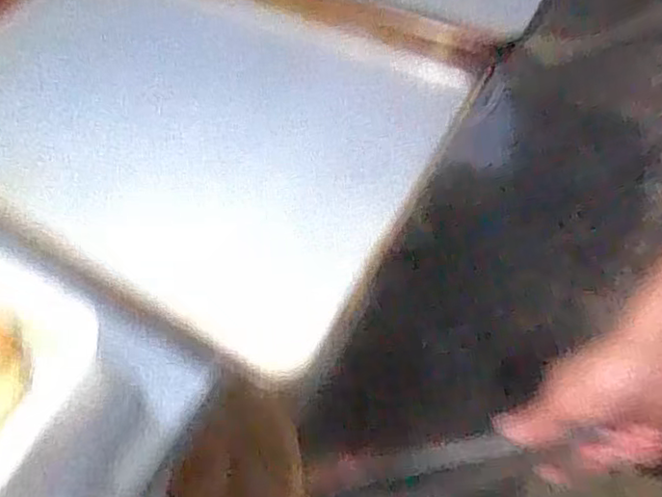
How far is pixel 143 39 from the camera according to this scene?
75.7 centimetres

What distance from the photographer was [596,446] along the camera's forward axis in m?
0.54

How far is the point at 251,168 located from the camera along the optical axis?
81.1cm

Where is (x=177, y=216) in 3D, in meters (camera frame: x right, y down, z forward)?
(-0.205, -0.047, 0.827)

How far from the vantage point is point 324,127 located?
2.581ft

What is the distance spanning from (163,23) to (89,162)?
200mm

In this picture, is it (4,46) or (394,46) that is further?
(4,46)

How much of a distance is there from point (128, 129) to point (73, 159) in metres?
0.08

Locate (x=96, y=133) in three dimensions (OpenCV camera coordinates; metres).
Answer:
(-0.306, -0.152, 0.789)

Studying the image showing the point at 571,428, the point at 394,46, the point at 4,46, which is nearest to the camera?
the point at 571,428

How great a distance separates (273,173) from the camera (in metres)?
0.82

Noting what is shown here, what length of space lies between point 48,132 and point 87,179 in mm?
78

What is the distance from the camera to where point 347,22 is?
687 millimetres

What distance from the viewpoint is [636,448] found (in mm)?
526

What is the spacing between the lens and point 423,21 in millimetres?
661

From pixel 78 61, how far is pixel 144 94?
0.11 meters

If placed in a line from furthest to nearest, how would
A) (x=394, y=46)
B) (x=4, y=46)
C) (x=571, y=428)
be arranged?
(x=4, y=46) > (x=394, y=46) > (x=571, y=428)

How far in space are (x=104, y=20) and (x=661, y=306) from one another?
2.263 ft

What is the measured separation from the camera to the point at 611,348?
508 mm

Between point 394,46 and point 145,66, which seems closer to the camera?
point 394,46

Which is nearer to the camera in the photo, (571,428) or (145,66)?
(571,428)

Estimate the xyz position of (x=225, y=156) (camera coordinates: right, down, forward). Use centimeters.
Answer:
(-13.7, -12.0, 79.2)

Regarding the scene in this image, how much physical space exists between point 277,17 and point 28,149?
34.5 centimetres
